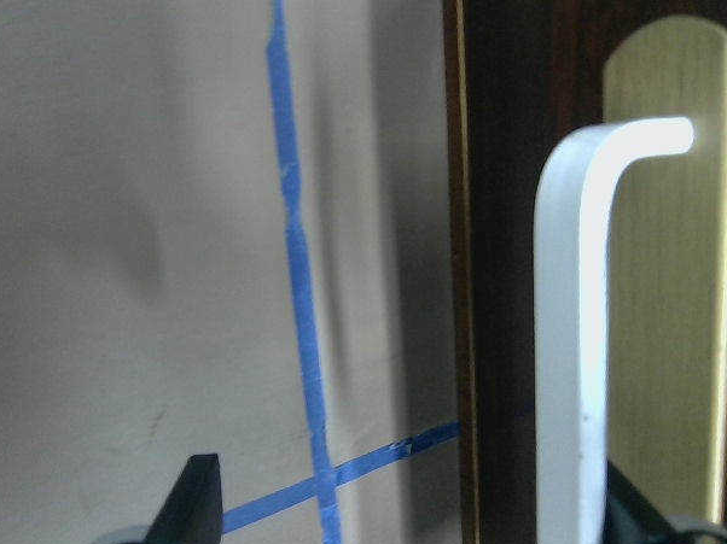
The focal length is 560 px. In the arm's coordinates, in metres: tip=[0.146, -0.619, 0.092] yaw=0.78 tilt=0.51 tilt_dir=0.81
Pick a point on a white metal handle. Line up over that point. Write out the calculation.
White metal handle: at (586, 167)
Where the gripper would land: (264, 376)
Error right in the picture ≈ 0.029 m
Error up in the picture ≈ 0.081 m
Picture right, in the arm's axes = (cos(yaw), sin(yaw)) = (cos(0.78), sin(0.78)) = (0.711, 0.703)
Picture up, in the arm's axes = (-sin(yaw), cos(yaw)) = (-0.703, 0.711)
Move = error right · picture right + error up · picture up = 0.029 · (0.711, 0.703) + 0.081 · (-0.703, 0.711) = (-0.036, 0.078) m
New position = tip + move = (0.146, -0.619) + (-0.036, 0.078) = (0.110, -0.541) m
Length of the move = √((-0.036)² + 0.078²) = 0.086 m
Lined up before moving (within 0.02 m)? 0.086 ≥ 0.02, so no
